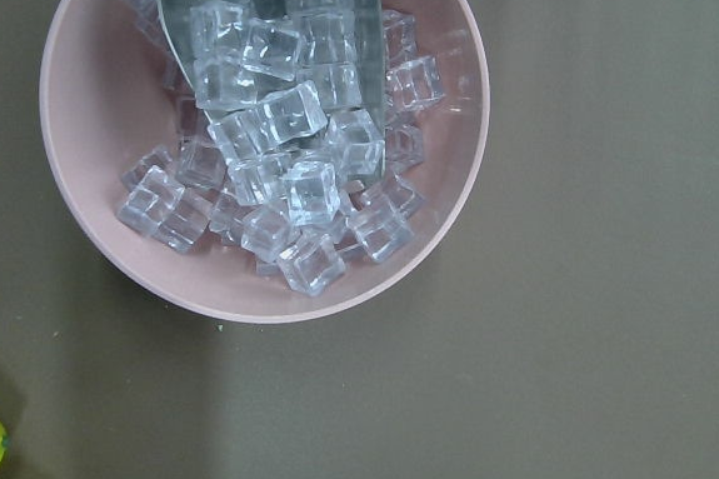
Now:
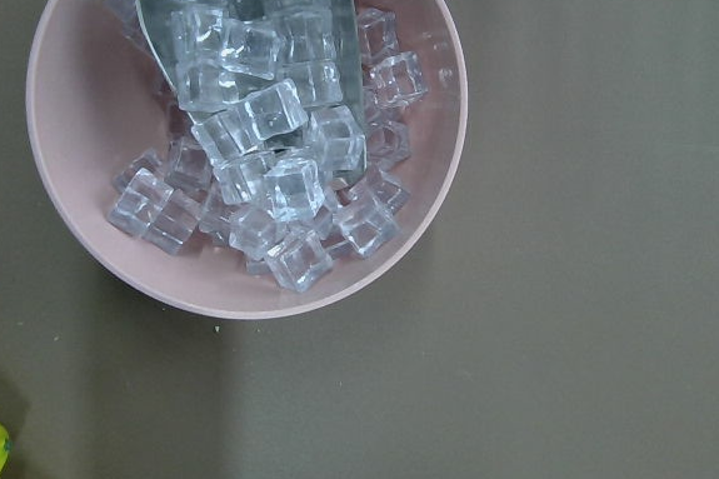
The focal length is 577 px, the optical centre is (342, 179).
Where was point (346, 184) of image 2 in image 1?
[362, 188]
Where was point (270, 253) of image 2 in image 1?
[283, 256]
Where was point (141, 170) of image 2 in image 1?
[154, 168]
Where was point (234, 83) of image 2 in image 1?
[252, 82]
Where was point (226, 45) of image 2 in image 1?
[247, 44]
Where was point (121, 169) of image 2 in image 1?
[132, 165]
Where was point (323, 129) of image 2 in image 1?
[343, 133]
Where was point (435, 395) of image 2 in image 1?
[438, 400]
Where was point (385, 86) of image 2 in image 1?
[402, 90]
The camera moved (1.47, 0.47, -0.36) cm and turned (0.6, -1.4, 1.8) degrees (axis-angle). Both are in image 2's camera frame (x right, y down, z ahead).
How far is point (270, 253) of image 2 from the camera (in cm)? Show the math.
Same point in image 1: (283, 256)
Lens distortion: small
With the camera's turn undone = (283, 256) rotated by (-0.6, 1.4, -1.8) degrees = (300, 264)
Parallax in x = 300 - 270 = 30 px
Pixels from centre = 300 - 342 = -42 px
Depth = (focal length × move right - pixels from centre × move ahead) / parallax = (577 × 1.47 - (-42) × (-0.36)) / 30 = (848.19 - 15.12) / 30 = 833.07 / 30 = 27.8 cm
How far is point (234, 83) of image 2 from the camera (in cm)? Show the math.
Same point in image 1: (252, 82)
Lens distortion: small
With the camera's turn undone = (252, 82) rotated by (-0.6, 1.4, -1.8) degrees = (264, 91)
Parallax in x = 264 - 234 = 30 px
Pixels from centre = 264 - 342 = -78 px
Depth = (focal length × move right - pixels from centre × move ahead) / parallax = (577 × 1.47 - (-78) × (-0.36)) / 30 = (848.19 - 28.08) / 30 = 820.11 / 30 = 27.3 cm
